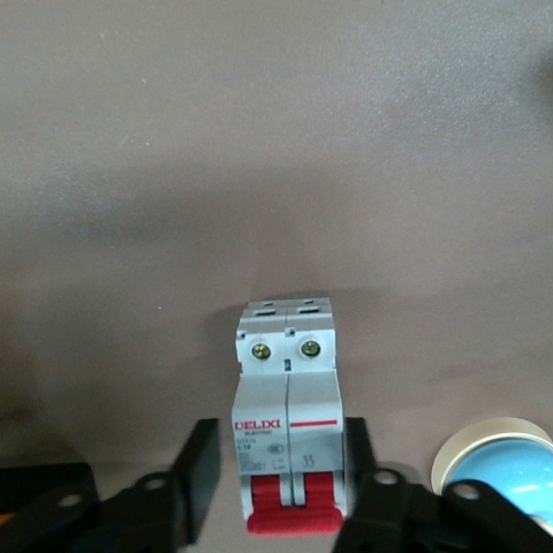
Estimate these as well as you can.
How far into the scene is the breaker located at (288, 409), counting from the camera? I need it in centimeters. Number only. 14.3
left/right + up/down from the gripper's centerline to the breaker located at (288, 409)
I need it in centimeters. right 0.4, then up 2.0
